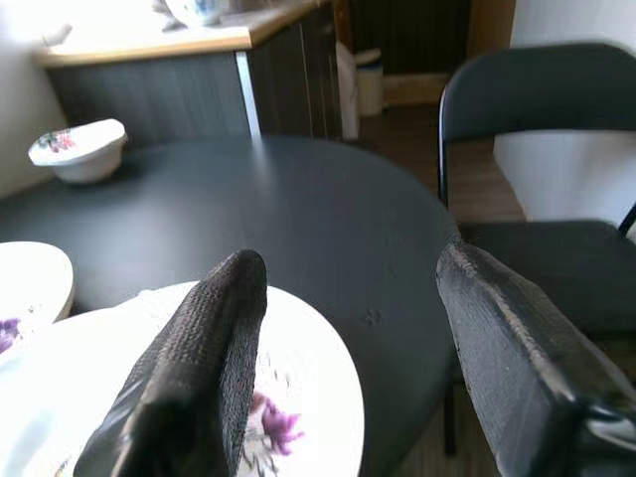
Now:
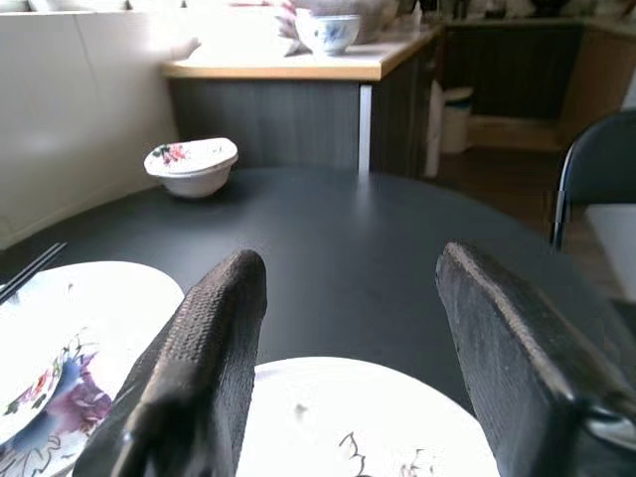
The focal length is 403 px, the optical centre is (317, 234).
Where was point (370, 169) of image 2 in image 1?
[262, 135]
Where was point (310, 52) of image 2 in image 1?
[185, 26]
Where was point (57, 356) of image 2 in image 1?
out of view
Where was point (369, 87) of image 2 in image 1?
[243, 55]
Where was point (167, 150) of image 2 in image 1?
[54, 139]
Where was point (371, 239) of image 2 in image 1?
[251, 193]
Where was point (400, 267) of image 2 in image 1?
[273, 211]
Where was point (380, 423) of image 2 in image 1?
hidden
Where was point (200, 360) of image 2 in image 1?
on the gripper
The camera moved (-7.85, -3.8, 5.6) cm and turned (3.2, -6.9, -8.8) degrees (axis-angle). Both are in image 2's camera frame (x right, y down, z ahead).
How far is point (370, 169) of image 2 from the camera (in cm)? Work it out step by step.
Same point in image 1: (262, 135)
Lens distortion: small
Corrected for the turn = (262, 135) rotated by (-3.2, 6.9, 8.8) degrees = (325, 156)
Disparity in x = 325 - 370 = -45 px
Pixels from centre = 325 - 317 = 8 px
Depth = (focal length * move right - pixels from centre * move ahead) / disparity = (403 * (-7.85) - 8 * 5.6) / (-45) = (-3163.55 - 44.8) / (-45) = -3208.35 / (-45) = 71.3 cm
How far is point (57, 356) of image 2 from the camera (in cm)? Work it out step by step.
Same point in image 1: out of view, so can't triangulate
Estimated depth ~ 27.0 cm
